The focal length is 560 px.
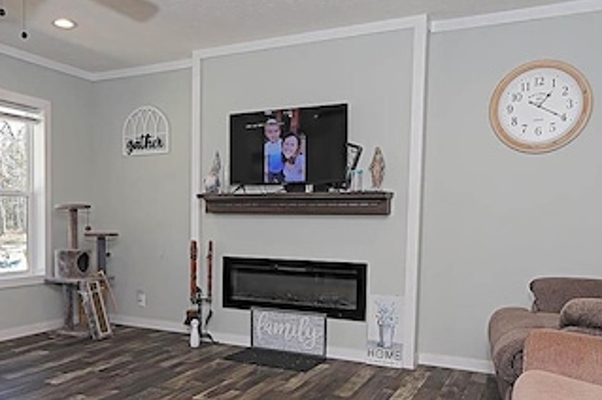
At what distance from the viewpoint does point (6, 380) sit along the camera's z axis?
3.44 m

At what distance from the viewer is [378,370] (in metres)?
4.08

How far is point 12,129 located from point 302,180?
2695mm

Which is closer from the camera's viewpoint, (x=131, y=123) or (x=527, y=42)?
(x=527, y=42)

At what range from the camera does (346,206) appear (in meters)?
4.35

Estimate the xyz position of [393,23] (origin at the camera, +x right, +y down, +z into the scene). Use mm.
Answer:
(653, -1274, 4344)

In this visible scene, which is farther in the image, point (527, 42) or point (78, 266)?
point (78, 266)

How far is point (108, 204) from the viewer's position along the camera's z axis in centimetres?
557

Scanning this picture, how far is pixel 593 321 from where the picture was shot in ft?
7.73

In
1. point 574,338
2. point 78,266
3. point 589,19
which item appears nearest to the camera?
point 574,338

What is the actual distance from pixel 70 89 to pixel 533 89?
161 inches

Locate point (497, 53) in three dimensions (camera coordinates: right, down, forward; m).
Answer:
(1.37, -1.01, 4.25)

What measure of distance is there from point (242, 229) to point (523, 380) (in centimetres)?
304

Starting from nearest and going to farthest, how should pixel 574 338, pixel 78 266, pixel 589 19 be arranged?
pixel 574 338 < pixel 589 19 < pixel 78 266

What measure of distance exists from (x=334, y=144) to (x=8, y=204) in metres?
2.96

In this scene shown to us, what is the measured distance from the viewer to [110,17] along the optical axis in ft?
13.4

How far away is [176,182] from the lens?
17.2ft

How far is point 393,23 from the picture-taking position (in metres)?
4.34

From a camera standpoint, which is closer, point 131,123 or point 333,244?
point 333,244

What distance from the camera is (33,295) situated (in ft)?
16.0

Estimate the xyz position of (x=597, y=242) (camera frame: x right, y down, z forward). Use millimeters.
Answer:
(1963, 306, 3943)

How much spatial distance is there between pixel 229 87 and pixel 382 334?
2446mm

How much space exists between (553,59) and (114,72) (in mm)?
3883
